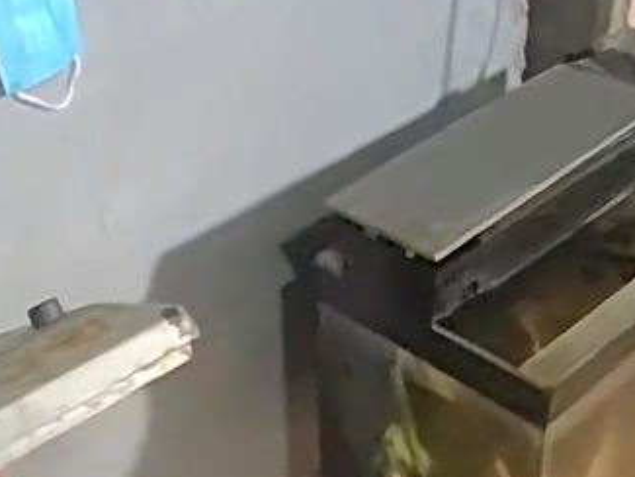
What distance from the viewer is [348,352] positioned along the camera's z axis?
1258mm

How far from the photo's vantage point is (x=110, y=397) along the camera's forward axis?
1.565 feet

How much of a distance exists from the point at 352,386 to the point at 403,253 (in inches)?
9.34

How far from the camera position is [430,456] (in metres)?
1.24

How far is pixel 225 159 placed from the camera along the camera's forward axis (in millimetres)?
1281

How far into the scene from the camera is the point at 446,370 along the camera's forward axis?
114.5cm

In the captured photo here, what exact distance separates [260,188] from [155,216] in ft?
0.49

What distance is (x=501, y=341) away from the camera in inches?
53.38

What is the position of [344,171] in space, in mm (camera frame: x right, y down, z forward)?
(40, -102, 1647)

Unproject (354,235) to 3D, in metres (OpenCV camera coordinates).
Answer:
(0.039, -0.003, 1.157)

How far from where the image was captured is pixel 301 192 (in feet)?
5.51

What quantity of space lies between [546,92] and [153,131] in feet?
1.80

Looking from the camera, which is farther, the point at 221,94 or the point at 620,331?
the point at 221,94

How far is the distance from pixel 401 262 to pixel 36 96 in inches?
15.79

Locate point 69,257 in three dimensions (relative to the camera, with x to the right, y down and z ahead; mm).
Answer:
(-269, 20, 1158)

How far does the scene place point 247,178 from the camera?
129.2cm

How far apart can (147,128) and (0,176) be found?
0.19 meters

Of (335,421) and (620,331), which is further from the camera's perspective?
(335,421)

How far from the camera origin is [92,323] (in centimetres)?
49.3

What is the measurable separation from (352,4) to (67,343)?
0.97 meters
